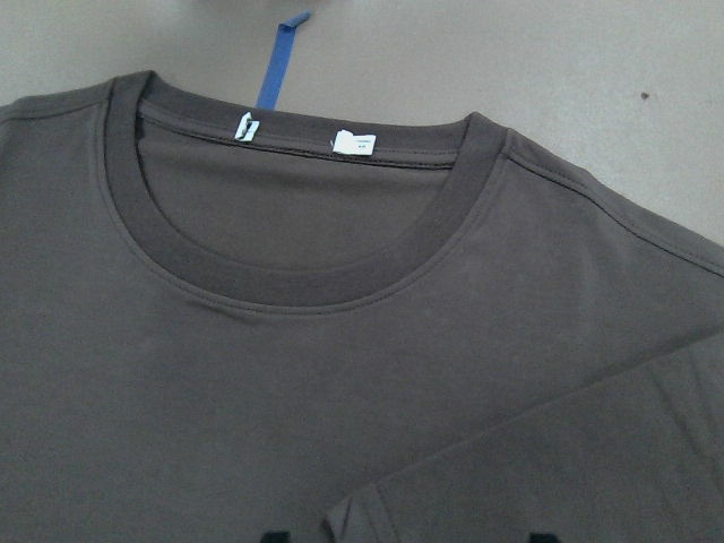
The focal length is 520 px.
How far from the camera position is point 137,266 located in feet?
0.781

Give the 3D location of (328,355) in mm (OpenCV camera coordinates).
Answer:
(-15, 36, 219)

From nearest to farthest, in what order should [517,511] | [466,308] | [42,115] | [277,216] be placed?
[517,511] → [466,308] → [277,216] → [42,115]

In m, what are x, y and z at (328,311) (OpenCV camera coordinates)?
(-0.015, 0.018, 0.226)

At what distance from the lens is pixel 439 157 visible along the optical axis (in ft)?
0.813

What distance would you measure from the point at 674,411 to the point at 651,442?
16 mm

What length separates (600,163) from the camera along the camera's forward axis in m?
0.242

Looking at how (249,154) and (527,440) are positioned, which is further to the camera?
(249,154)

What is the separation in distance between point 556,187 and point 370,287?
0.097 m

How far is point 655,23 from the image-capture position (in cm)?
26.7

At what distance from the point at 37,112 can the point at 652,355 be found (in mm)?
314

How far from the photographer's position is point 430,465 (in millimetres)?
201

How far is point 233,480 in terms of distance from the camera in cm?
20.5

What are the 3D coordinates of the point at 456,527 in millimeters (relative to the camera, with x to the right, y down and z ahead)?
(34, 95, 193)

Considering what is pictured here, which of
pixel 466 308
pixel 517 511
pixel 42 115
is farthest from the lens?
pixel 42 115

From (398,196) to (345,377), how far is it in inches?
3.39

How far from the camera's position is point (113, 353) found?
225mm

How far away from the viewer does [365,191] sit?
0.244 m

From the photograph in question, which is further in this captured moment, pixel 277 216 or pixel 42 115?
pixel 42 115

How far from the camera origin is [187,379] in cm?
21.9

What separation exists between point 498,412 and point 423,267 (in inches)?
2.65

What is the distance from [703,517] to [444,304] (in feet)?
0.401

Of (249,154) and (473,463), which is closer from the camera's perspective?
(473,463)
